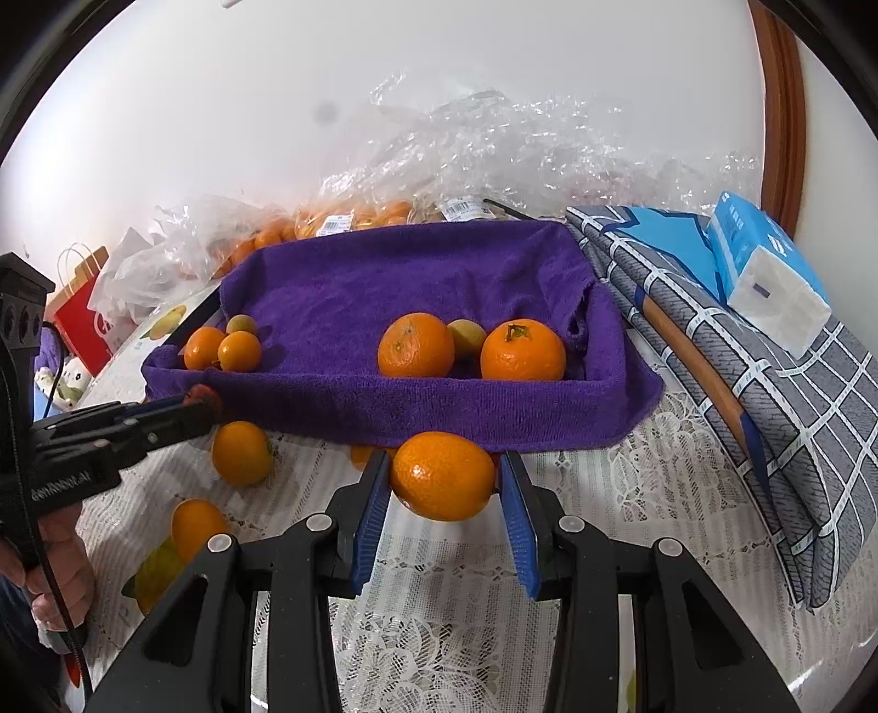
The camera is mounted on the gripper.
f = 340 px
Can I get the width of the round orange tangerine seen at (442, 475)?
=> about 3.6 cm
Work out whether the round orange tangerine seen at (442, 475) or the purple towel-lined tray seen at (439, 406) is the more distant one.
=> the purple towel-lined tray
